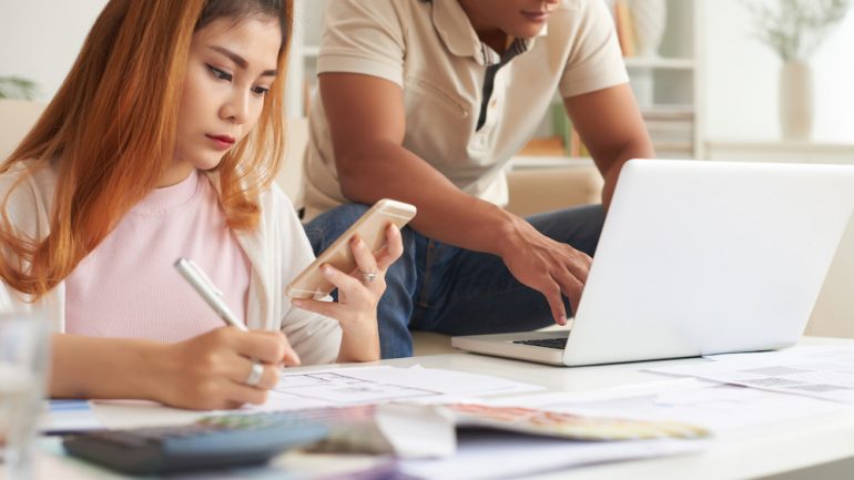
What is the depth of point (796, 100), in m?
3.64
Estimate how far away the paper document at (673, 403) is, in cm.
85.9
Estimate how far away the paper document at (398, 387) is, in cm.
97.2
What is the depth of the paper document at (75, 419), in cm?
77.1
